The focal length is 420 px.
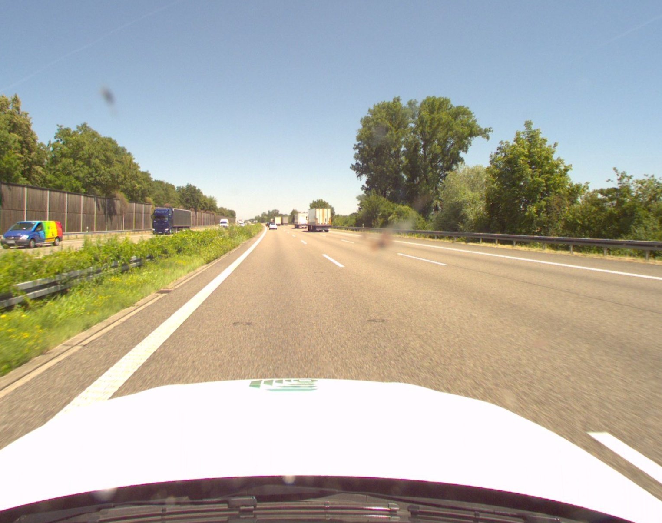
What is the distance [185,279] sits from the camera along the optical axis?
12.1 m

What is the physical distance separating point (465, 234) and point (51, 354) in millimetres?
29566

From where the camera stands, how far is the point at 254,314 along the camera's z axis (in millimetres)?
7225

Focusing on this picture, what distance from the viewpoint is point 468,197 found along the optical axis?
3770 cm

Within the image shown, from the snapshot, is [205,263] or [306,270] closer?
[306,270]

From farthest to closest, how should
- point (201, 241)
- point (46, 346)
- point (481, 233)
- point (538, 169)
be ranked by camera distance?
point (481, 233) → point (538, 169) → point (201, 241) → point (46, 346)

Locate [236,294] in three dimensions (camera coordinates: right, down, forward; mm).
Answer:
(-2137, 716, 9220)

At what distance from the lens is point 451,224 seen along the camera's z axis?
3987 centimetres

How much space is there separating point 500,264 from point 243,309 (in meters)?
11.2

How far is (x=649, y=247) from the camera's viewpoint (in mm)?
16780

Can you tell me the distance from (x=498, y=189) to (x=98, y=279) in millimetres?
29015

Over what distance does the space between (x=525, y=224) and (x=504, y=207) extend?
4502 millimetres

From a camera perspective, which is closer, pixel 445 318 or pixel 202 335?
pixel 202 335

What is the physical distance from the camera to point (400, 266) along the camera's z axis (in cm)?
1507

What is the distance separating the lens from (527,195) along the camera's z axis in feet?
95.2

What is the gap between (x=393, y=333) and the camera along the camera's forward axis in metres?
6.03

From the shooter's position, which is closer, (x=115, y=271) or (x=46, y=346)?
(x=46, y=346)

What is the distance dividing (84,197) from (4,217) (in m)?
16.0

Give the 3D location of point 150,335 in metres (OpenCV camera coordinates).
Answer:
(-2.55, 1.02, 5.73)

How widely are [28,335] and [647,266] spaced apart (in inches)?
682

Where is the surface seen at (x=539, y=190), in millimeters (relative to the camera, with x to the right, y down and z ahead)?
(12975, -4599, 28424)

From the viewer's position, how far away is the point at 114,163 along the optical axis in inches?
2250

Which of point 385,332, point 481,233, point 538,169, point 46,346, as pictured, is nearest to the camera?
point 46,346
